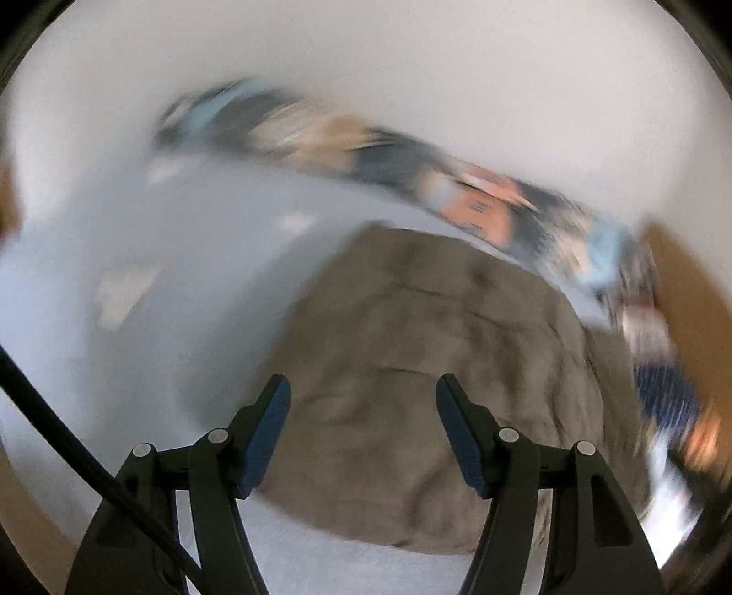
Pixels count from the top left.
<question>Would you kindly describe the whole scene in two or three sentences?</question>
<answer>A puffy, brownish quilted item lies on a pale bluish-grey surface that looks like a bed. Behind it, a multicoloured patterned cloth runs along a light wall. Dark gripper fingers reach in from the bottom of the view.</answer>
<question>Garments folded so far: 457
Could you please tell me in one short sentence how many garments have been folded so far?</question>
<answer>So far, 457 garments have been folded.</answer>
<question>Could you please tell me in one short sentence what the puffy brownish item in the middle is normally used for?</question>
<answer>It looks like a padded garment, which is normally worn to keep warm.</answer>
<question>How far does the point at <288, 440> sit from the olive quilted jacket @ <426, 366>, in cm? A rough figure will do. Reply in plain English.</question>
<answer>The distance from the olive quilted jacket @ <426, 366> to the point at <288, 440> is 11 centimetres.</answer>
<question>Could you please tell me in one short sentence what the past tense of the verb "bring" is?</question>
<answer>The past tense of "bring" is "brought".</answer>
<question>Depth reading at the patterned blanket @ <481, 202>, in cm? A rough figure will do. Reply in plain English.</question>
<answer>The patterned blanket @ <481, 202> is at a depth of 63 centimetres.</answer>
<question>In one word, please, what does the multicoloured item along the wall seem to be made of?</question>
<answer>Fabric</answer>
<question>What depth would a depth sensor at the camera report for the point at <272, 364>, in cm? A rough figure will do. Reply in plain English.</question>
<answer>The camera's distance to the point at <272, 364> comes out to 18 centimetres.</answer>
